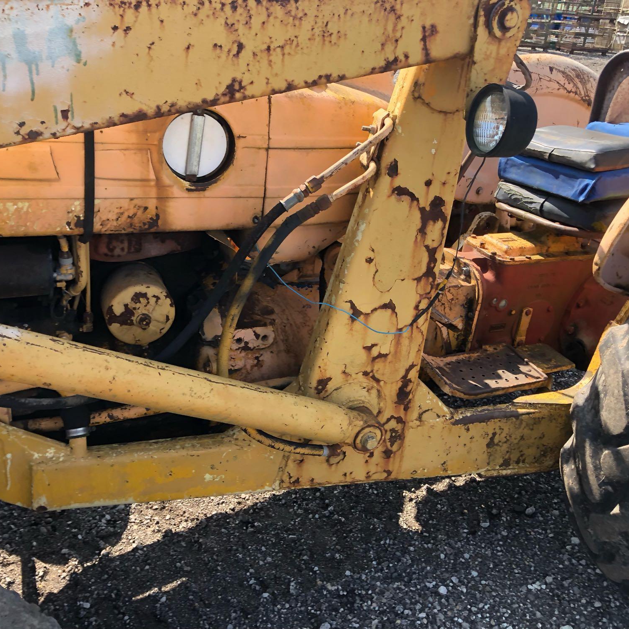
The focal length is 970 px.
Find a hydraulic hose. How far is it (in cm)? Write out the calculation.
Location: (246, 291)
Edge pixels: (248, 434), (372, 160)
Size in pixels = √((372 − 248)² + (434 − 160)²) = 301 px
Actual size ≈ 64.7 cm
Distance from the camera = focal length × actual size / size in pixels = 970 × 64.7 / 301 = 208.5 cm
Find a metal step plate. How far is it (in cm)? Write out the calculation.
Location: (483, 372)
Edge pixels: (423, 370), (549, 375)
Size in pixels = √((549 − 423)² + (375 − 370)²) = 126 px
Actual size ≈ 33.3 cm
Distance from the camera = focal length × actual size / size in pixels = 970 × 33.3 / 126 = 256.4 cm
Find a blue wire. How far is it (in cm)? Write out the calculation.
Location: (330, 305)
Edge pixels: (268, 266), (404, 332)
Size in pixels = √((404 − 268)² + (332 − 266)²) = 151 px
Actual size ≈ 34.3 cm
Distance from the camera = focal length × actual size / size in pixels = 970 × 34.3 / 151 = 220.3 cm
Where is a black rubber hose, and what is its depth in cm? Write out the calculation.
Location: (221, 283)
Edge pixels: (165, 359), (279, 201)
Size in pixels = √((279 − 165)² + (359 − 201)²) = 195 px
Actual size ≈ 42.1 cm
Distance from the camera = focal length × actual size / size in pixels = 970 × 42.1 / 195 = 209.4 cm
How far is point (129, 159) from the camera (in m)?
1.967
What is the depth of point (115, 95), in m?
1.705
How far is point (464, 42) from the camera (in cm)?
193.4
